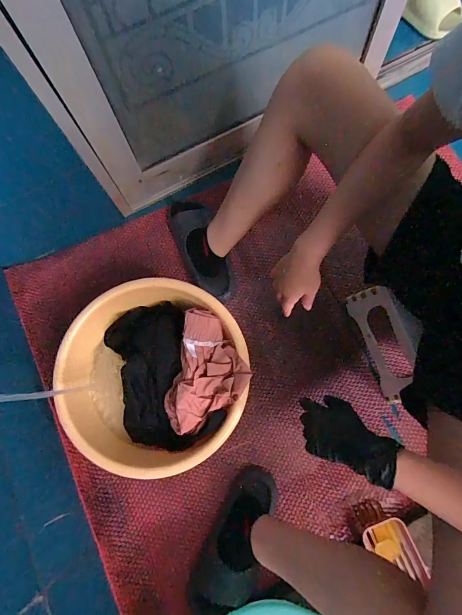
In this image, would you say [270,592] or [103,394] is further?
[103,394]

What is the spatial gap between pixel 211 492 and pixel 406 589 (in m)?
0.380

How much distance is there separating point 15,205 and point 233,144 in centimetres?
50.3

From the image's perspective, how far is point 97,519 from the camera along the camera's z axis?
64.5 centimetres

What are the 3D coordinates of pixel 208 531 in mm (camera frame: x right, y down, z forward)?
(-44, 451, 667)

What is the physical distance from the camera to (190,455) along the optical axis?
61.2cm

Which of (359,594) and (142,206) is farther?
(142,206)

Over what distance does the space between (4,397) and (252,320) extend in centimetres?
49.5

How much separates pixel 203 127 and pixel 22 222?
44.7 centimetres

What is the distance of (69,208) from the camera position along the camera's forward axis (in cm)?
74.6

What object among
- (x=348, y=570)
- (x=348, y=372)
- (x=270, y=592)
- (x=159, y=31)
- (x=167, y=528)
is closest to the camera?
(x=348, y=570)

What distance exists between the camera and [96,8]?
1.519 feet

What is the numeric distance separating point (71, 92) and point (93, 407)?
22.74 inches

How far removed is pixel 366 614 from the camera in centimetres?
40.3

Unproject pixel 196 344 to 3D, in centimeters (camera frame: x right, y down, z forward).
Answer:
(-6.7, 7.2, 64.4)

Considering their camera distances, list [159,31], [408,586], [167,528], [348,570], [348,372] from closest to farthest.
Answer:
[408,586] < [348,570] < [159,31] < [167,528] < [348,372]

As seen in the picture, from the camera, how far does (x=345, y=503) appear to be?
0.677 m

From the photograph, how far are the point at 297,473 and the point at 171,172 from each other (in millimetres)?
738

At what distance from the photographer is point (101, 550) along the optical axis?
24.66 inches

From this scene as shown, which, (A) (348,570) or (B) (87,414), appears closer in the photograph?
(A) (348,570)

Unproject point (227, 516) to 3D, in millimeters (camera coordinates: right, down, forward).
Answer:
(-6, 418, 666)

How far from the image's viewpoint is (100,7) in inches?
18.30

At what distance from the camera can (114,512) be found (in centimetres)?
65.7
